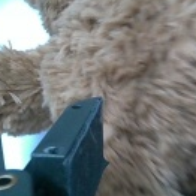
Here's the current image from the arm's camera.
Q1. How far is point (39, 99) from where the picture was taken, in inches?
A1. ~8.3 in

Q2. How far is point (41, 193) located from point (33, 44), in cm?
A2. ~26.9 cm

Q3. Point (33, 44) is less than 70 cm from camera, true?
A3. yes

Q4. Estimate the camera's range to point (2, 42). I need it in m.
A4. ~0.343 m

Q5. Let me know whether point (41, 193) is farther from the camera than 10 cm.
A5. no

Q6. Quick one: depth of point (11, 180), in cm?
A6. ~6.9 cm

